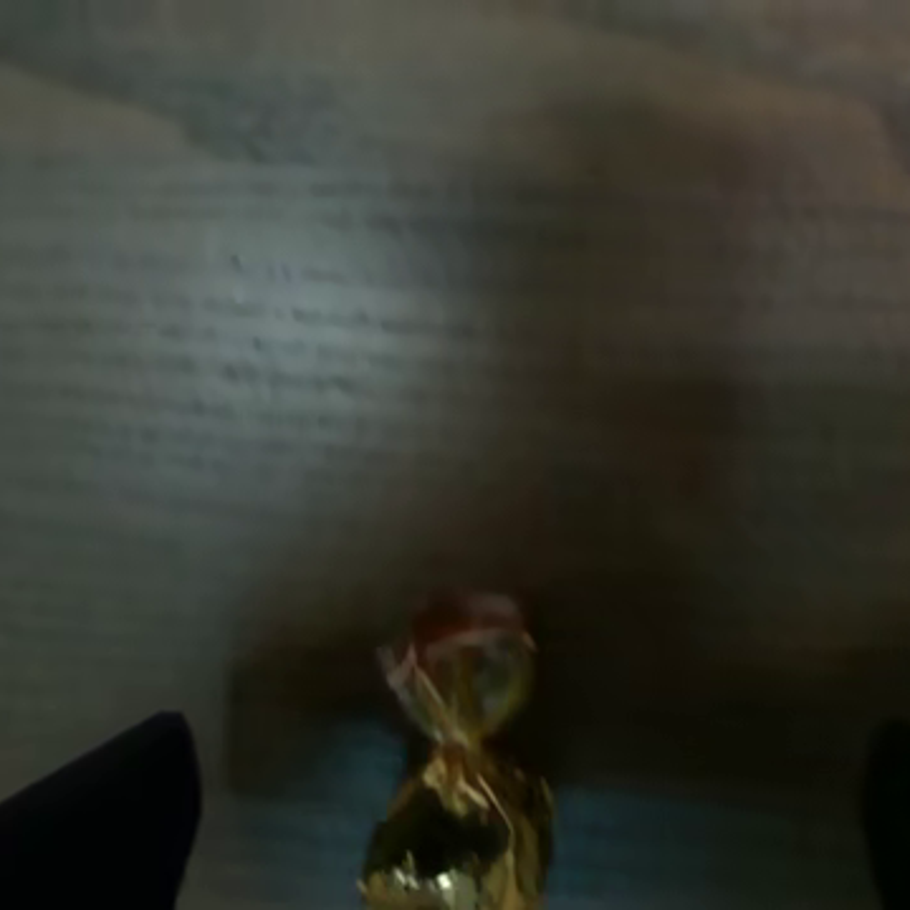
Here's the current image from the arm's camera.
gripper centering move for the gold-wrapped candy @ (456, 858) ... Left 0.009 metres and down 0.007 metres
